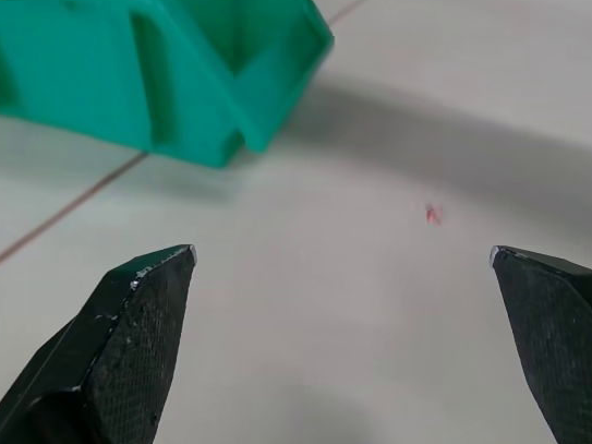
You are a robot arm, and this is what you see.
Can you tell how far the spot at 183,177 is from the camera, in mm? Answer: 220
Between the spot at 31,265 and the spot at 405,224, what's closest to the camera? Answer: spot at 31,265
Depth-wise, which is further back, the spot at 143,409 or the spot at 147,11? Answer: spot at 147,11
